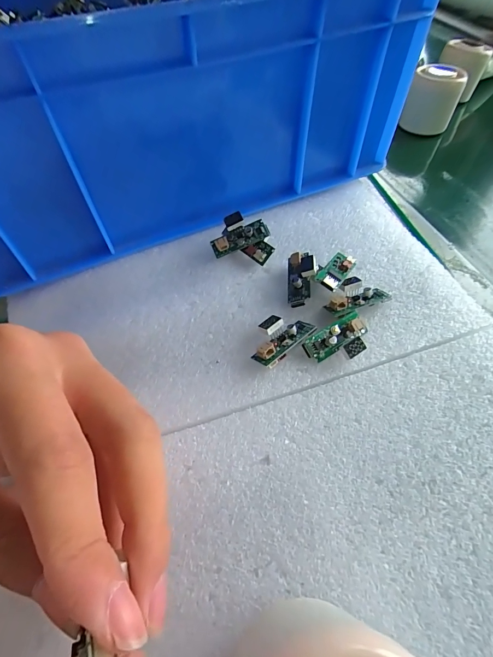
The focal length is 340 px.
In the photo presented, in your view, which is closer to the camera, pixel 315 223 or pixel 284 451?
pixel 284 451

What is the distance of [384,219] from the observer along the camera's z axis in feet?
0.823

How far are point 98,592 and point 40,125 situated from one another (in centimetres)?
19.0

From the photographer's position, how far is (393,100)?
238 millimetres

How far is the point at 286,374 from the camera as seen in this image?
17.9 centimetres

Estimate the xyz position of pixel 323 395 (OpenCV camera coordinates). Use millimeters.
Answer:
(39, 34, 172)

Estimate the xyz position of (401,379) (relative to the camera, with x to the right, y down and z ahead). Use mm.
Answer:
(80, 26, 175)

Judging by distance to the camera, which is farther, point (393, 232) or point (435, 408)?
point (393, 232)

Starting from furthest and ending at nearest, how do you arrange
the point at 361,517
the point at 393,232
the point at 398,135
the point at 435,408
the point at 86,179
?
1. the point at 398,135
2. the point at 393,232
3. the point at 86,179
4. the point at 435,408
5. the point at 361,517

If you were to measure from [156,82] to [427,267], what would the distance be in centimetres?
19.0

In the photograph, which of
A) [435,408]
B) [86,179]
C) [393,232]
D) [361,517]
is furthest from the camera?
[393,232]

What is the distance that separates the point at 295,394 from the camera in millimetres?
171

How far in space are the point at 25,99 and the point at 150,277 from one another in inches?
4.16

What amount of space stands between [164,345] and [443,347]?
15.4 cm

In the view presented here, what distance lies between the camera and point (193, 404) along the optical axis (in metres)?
0.171

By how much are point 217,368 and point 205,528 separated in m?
0.075

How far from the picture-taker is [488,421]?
0.163 m

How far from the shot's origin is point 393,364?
180 mm

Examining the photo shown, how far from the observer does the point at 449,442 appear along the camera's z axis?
6.22 inches

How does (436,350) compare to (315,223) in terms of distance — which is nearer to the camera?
(436,350)

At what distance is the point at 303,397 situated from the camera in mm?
171

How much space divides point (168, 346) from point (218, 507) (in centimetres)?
8.7

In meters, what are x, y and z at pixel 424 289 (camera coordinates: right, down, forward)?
(0.110, -0.024, 0.210)
